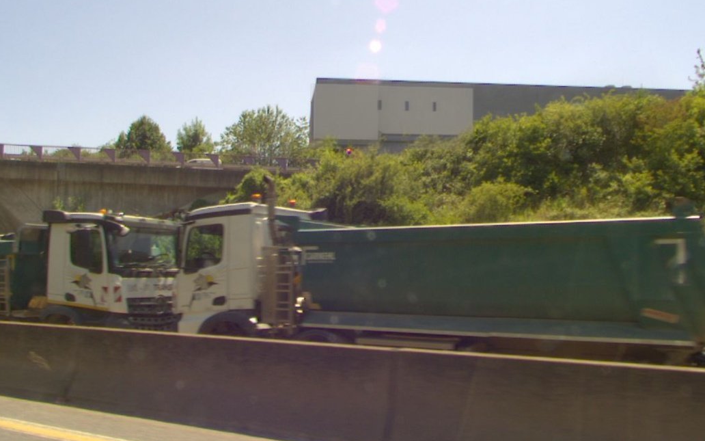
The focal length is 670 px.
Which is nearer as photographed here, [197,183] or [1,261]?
[1,261]

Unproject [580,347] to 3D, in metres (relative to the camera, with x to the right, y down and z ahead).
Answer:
(3.08, 1.66, 9.25)

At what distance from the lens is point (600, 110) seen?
38.1m

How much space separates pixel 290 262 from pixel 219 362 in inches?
177

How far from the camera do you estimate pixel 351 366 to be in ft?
19.2

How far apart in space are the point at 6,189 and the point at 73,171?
487 cm

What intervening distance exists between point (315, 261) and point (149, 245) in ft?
14.0

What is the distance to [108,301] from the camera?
12.4 meters

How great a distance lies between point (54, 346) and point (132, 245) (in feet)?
22.1

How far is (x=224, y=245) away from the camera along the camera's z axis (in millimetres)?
11253

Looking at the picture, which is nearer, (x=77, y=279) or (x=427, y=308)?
(x=427, y=308)

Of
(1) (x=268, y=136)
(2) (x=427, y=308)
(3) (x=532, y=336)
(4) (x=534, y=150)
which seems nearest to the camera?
(3) (x=532, y=336)

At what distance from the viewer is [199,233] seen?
11.7 metres

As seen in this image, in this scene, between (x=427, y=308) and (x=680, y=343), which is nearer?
(x=680, y=343)

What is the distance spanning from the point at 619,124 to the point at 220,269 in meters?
30.7

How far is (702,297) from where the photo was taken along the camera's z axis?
316 inches

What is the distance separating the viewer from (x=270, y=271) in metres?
10.8

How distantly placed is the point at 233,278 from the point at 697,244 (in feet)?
22.4

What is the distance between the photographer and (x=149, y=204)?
44.5 meters

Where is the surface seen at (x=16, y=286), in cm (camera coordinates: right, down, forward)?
(-703, 132, 1353)

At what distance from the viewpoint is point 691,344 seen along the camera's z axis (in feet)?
25.9

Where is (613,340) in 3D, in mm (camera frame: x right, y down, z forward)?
(3148, 1400, 8282)

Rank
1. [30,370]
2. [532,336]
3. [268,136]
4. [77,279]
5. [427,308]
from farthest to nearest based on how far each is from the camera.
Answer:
1. [268,136]
2. [77,279]
3. [427,308]
4. [532,336]
5. [30,370]
